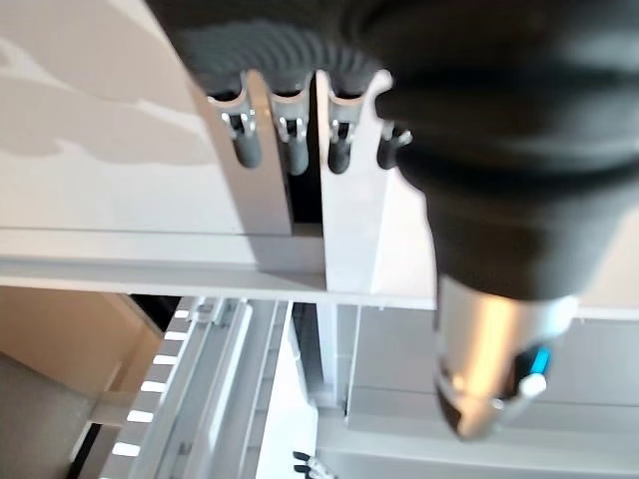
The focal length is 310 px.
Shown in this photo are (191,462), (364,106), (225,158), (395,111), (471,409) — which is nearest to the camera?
(395,111)

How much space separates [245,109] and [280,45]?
0.05 meters

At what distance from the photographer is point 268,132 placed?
0.23m

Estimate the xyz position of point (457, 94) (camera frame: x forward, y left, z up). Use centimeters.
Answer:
(5.3, -2.2, 2.8)

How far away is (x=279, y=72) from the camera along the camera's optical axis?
8.2 cm

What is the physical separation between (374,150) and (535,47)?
0.528ft

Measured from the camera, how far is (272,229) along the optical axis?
11.91 inches

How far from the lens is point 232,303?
478mm

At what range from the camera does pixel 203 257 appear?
13.37 inches

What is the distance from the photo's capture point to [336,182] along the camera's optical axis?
22.1 centimetres

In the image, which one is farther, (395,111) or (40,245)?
(40,245)

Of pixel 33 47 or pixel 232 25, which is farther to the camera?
pixel 33 47

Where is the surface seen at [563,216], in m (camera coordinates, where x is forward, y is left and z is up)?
(0.055, -0.042, 0.007)

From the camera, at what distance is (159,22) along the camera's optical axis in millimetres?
67

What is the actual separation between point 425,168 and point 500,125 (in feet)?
0.05

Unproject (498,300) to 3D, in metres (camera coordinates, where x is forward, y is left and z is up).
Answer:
(0.070, -0.038, -0.010)

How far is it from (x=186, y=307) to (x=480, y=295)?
49.6 centimetres

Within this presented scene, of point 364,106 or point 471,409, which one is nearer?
point 471,409

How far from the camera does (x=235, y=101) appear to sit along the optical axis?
0.11m

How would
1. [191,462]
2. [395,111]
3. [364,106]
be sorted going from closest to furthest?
[395,111] → [364,106] → [191,462]

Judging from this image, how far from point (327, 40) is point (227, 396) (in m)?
0.42

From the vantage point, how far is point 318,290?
0.32m

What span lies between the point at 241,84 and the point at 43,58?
216 millimetres
